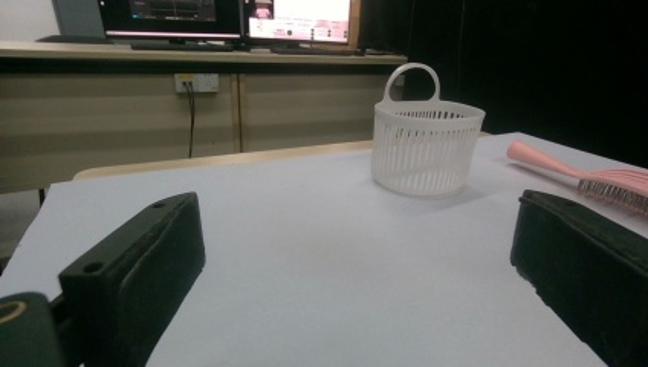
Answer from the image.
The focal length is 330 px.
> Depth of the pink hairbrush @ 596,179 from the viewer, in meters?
0.404m
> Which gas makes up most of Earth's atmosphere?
Nitrogen
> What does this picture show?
A robot gripper's two dark jaws frame a white-covered table holding a white slotted basket and a pink hairbrush, with monitors on a desk behind.
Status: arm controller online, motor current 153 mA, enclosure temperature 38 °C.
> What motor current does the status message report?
153 mA
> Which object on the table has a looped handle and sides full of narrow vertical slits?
A white plastic basket
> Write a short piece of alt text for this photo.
Gripper's view of a basket and a hairbrush on a white tabletop.
